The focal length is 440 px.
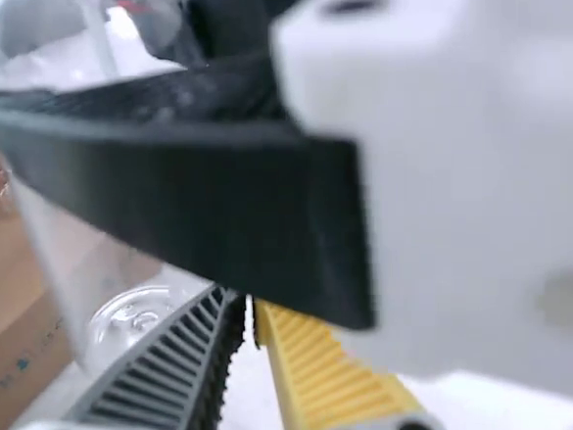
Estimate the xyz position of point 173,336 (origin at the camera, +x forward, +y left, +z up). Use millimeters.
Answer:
(101, 26, -28)

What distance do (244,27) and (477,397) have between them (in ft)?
0.651

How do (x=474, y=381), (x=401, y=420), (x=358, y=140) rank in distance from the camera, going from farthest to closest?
(x=474, y=381) > (x=401, y=420) > (x=358, y=140)

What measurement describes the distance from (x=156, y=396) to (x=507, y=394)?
0.186 metres

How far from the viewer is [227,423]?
0.212m

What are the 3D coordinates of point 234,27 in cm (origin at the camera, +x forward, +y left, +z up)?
(9.6, 1.1, 4.0)

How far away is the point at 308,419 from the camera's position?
3.32 inches

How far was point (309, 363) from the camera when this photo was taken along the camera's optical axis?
3.89 inches

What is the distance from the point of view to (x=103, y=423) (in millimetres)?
78

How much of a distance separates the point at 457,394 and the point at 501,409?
0.019 metres

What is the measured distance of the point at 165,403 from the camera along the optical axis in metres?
0.086

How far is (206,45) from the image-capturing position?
0.101m

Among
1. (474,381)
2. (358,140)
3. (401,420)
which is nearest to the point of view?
(358,140)

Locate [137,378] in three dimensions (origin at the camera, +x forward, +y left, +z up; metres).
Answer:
(0.090, 0.031, -0.034)

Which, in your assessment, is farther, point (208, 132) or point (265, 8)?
point (265, 8)

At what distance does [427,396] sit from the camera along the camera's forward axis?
0.694ft

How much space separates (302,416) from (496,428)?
15.8 cm

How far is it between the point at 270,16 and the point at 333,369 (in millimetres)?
76

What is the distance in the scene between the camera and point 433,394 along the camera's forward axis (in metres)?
0.213

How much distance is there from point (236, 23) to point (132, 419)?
0.268ft

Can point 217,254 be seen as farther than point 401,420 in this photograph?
No

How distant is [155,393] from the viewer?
87mm

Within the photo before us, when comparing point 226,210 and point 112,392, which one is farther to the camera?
point 112,392
